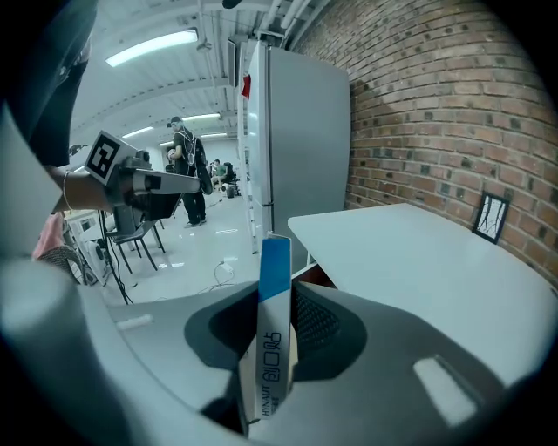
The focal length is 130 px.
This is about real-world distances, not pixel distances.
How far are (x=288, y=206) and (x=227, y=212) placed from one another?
2099 millimetres

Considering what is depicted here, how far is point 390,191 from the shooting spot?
55.4cm

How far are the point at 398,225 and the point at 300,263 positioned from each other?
0.699 meters

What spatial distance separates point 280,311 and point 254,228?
1.165m

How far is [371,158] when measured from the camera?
2.029 ft

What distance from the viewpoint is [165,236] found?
1.576m

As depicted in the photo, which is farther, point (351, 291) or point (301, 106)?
point (301, 106)

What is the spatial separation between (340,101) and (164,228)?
2745 mm

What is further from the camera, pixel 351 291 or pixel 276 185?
pixel 276 185

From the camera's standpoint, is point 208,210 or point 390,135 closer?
point 390,135

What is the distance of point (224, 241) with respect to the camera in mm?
1543

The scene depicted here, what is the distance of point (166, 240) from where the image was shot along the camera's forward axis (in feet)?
4.858

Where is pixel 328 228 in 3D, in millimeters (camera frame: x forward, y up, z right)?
(286, -24, 109)

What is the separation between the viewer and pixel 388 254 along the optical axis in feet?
0.626

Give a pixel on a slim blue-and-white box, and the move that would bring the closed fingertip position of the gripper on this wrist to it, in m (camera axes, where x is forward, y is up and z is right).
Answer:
(275, 288), offset (-0.018, 0.002, 0.003)

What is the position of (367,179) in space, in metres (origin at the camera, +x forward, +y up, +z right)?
(0.681, 0.226, 0.518)

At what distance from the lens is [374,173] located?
2.056ft

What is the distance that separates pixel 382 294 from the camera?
0.123 metres
